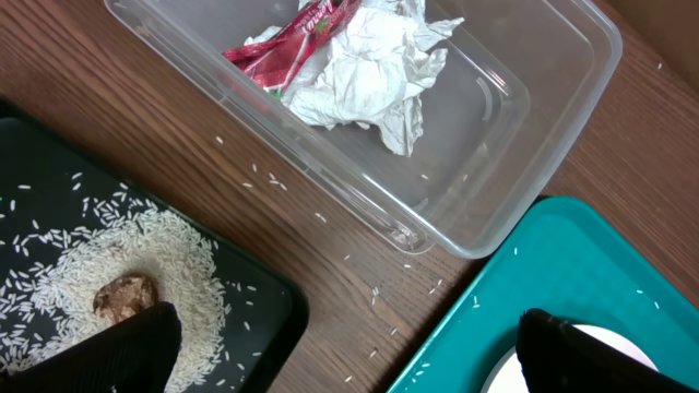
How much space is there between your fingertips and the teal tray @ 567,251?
11.7 in.
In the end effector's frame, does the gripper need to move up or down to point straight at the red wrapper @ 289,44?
Up.
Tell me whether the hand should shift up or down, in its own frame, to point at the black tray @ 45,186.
Down.
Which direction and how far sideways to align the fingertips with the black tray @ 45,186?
8.5 in left.
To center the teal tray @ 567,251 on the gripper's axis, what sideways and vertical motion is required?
7.7 in right and 4.4 in down.
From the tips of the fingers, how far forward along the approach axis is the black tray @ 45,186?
6.1 in.
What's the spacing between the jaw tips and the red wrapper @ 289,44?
8.0 in.
